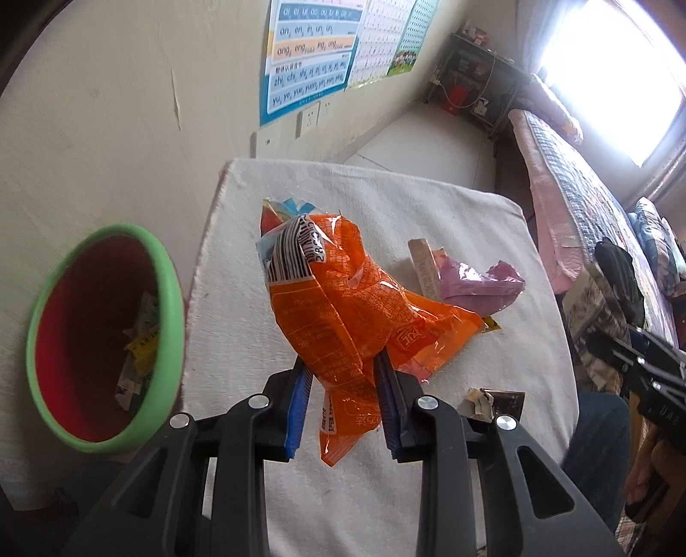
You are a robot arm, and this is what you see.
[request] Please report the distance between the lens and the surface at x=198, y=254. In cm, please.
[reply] about 25 centimetres
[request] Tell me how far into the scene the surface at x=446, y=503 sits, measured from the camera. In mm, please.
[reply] about 39 millimetres
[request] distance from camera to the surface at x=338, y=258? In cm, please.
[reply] about 9 centimetres
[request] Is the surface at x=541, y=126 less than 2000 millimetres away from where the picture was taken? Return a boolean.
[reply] true
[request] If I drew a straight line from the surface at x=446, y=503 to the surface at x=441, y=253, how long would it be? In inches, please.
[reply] about 11 inches
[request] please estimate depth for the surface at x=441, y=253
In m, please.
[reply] about 0.29 metres
